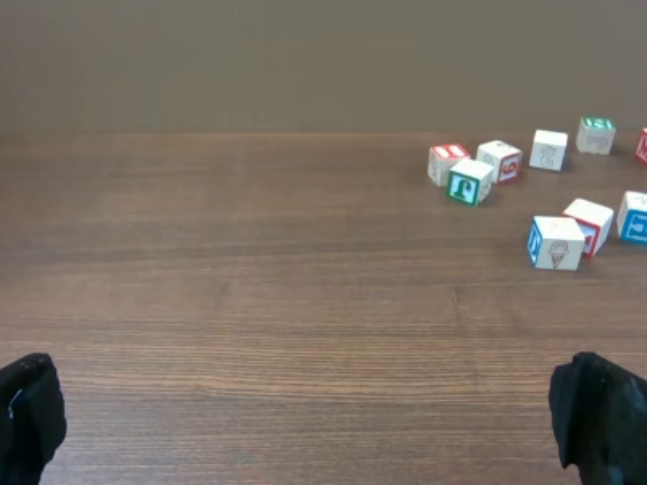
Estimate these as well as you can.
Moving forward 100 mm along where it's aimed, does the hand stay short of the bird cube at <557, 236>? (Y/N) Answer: Y.
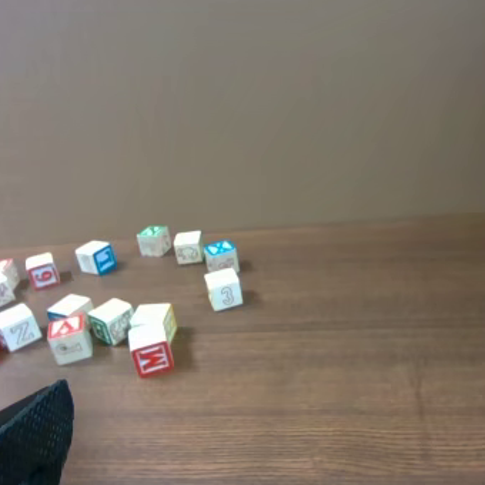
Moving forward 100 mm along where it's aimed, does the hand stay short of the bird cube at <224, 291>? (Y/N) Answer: Y.
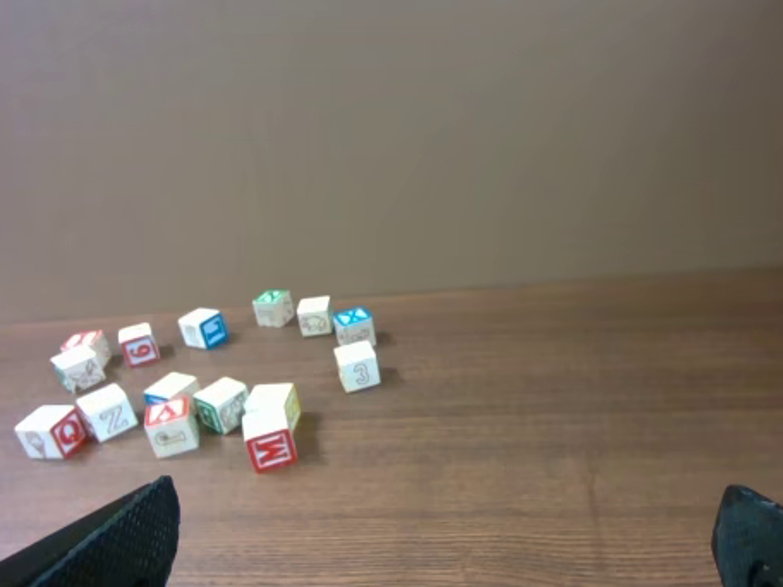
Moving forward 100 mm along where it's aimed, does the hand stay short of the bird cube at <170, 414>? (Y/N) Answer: Y.
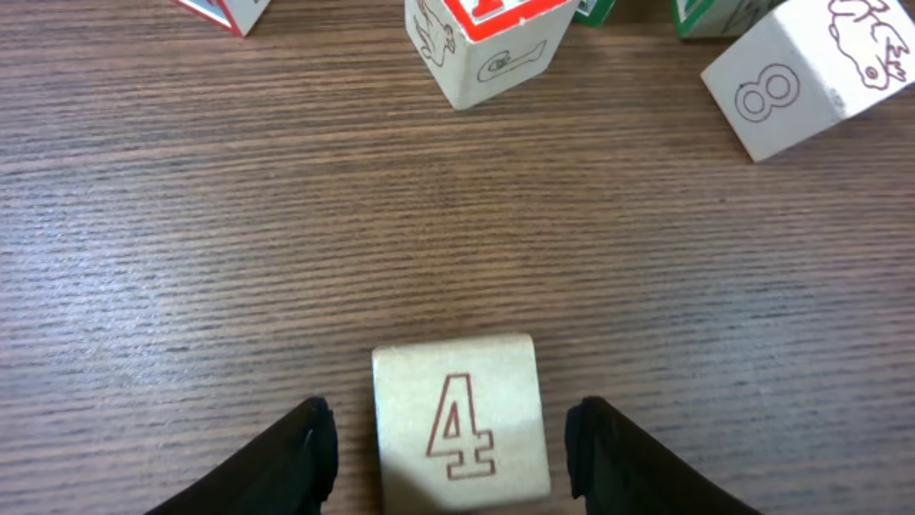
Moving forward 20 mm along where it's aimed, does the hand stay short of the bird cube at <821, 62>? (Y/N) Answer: Y.
